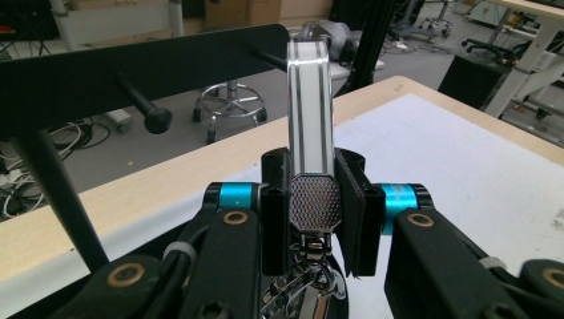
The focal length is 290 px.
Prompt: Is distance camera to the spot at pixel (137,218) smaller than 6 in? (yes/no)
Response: no

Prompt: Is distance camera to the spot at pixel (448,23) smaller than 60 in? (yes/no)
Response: no

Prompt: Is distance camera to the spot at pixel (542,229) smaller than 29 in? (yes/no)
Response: yes

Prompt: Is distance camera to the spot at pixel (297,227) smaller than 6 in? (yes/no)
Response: yes

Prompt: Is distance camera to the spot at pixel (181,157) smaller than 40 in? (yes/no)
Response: yes

